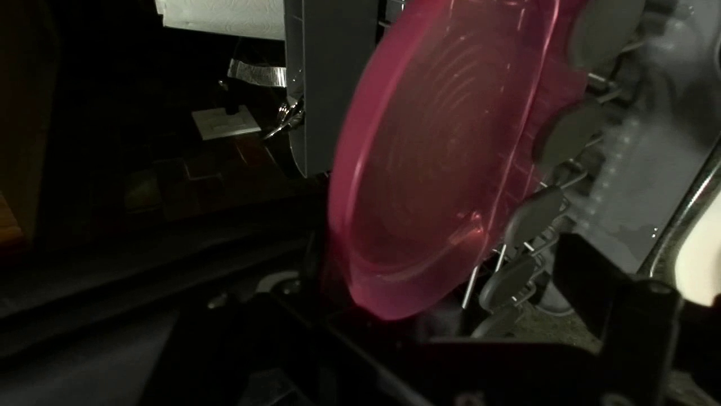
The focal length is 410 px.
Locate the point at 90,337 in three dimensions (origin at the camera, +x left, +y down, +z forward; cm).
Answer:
(24.9, 12.2, 37.9)

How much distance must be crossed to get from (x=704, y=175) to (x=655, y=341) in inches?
9.73

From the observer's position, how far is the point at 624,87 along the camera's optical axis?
0.289 meters

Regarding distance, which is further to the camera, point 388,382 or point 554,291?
point 554,291

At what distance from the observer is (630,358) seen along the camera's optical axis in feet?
0.266

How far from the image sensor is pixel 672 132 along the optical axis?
0.270 m

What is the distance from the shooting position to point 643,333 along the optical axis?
0.293 ft

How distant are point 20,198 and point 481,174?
615 mm

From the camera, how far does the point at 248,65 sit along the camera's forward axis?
83.2 cm

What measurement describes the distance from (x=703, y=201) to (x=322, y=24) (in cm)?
39.5

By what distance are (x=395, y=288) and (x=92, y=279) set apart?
374 mm

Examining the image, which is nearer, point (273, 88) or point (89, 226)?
point (89, 226)

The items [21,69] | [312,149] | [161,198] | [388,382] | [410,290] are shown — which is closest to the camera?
[388,382]

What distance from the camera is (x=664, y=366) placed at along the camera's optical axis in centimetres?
8.0

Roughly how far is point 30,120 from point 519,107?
0.803 m

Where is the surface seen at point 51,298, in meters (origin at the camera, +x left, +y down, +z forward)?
(0.311, 0.094, 0.412)

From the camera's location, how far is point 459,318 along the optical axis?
37.2cm

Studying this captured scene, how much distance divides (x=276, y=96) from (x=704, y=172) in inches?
32.43

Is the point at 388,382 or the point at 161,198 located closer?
the point at 388,382

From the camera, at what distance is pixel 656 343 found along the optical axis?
3.40 inches

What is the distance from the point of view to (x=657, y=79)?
270mm

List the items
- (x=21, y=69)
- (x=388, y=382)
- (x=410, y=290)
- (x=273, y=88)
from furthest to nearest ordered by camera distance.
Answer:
(x=273, y=88), (x=21, y=69), (x=410, y=290), (x=388, y=382)

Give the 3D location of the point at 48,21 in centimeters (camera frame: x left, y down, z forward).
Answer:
(82.9, -48.1, 108.9)
